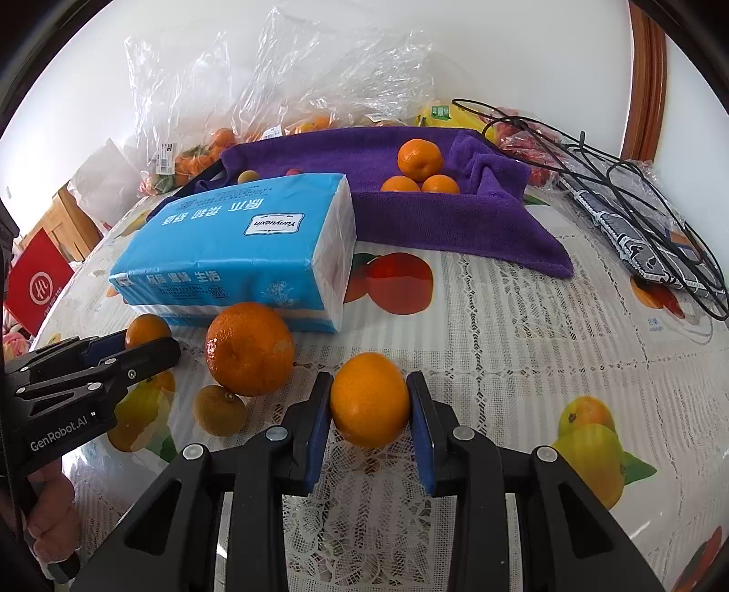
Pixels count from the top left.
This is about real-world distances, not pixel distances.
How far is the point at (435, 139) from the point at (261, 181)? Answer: The 3D distance between the point at (435, 139) and the point at (261, 181) comes to 0.25 metres.
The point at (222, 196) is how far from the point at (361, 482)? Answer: The point at (361, 482) and the point at (222, 196) sit about 0.17 metres from each other.
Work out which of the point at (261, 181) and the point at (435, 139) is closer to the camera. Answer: When the point at (261, 181) and the point at (435, 139) are compared by distance to the camera, the closer is the point at (261, 181).
